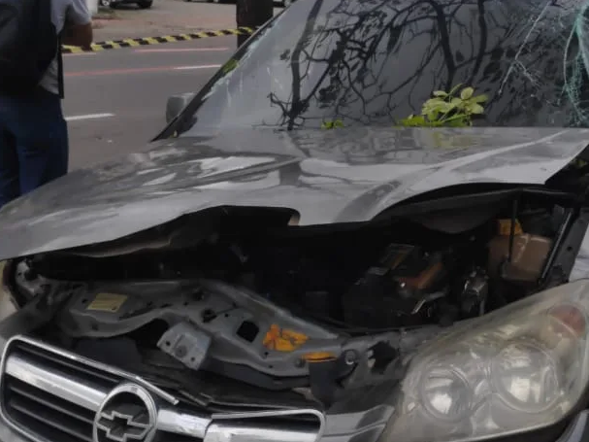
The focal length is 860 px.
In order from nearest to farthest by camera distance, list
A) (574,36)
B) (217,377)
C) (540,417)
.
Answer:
(540,417) → (217,377) → (574,36)

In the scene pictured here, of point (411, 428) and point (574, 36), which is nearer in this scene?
point (411, 428)

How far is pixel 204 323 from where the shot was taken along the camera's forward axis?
2.03 metres

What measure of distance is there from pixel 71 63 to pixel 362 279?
12.9 meters

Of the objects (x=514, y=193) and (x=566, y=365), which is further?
(x=514, y=193)

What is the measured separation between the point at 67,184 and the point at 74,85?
383 inches

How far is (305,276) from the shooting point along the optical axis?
2.27 metres

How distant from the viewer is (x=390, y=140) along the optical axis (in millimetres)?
2494

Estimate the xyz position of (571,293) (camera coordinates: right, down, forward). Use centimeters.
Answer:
(59, 15, 179)

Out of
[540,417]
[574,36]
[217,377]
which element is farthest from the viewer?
[574,36]

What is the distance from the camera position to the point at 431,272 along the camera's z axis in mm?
2163

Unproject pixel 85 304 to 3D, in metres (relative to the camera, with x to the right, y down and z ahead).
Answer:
(-0.52, 0.21, 2.18)

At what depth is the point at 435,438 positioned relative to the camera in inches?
64.4

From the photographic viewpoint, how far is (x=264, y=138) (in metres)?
2.79

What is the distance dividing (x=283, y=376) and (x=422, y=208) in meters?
0.51

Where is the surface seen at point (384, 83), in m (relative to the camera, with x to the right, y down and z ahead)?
(0.32, -0.48, 2.97)

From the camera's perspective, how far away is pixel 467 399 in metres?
1.69

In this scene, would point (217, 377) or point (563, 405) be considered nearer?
point (563, 405)

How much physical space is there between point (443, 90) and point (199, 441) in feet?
5.15

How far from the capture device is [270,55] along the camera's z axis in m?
3.34

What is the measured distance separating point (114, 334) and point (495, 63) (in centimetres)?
156

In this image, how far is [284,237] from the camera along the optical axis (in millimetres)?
2283

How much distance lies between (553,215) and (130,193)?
3.60 ft
